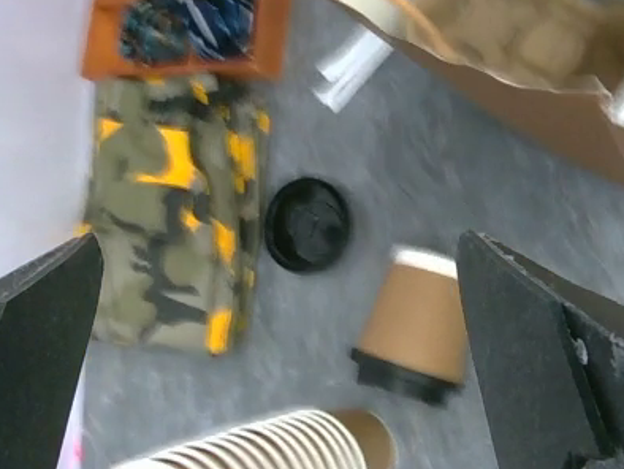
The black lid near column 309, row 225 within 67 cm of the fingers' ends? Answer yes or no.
yes
